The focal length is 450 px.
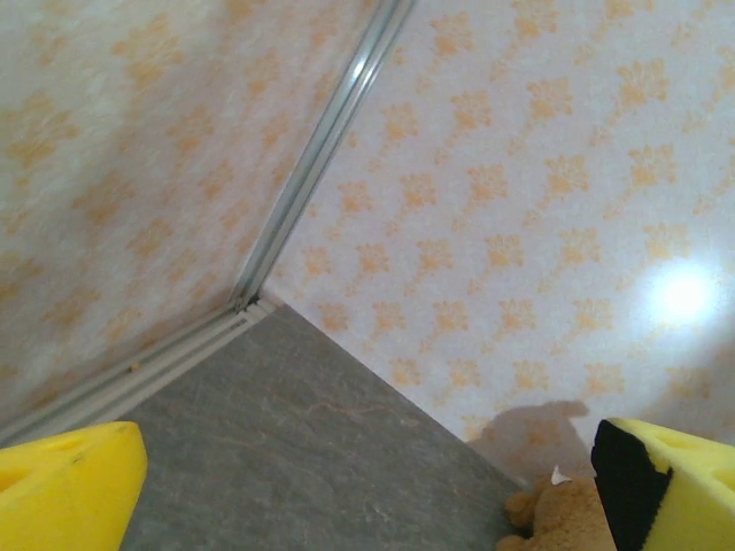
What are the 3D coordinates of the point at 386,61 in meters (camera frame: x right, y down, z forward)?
(0.032, -0.283, 0.590)

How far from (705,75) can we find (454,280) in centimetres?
36.4

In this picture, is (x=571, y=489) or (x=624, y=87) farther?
(x=571, y=489)

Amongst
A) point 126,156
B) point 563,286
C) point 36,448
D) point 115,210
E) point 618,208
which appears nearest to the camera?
point 36,448

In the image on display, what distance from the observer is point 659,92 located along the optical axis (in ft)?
1.630

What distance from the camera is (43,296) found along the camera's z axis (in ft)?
1.225

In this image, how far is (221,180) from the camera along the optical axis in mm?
495

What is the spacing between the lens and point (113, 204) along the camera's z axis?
0.375m

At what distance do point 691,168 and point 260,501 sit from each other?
59.9 cm

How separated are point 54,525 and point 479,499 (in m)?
0.663

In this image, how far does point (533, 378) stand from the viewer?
2.117 ft

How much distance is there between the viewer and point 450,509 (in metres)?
0.592

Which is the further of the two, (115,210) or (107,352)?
(107,352)

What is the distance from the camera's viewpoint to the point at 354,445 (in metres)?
0.593

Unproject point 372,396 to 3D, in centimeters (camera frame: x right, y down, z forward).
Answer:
(1.6, 18.2, 68.7)

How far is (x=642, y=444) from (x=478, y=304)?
1.903ft

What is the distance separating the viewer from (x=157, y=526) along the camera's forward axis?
40.2cm

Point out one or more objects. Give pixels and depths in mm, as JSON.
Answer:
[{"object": "wall", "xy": [517, 172], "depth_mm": 574}]
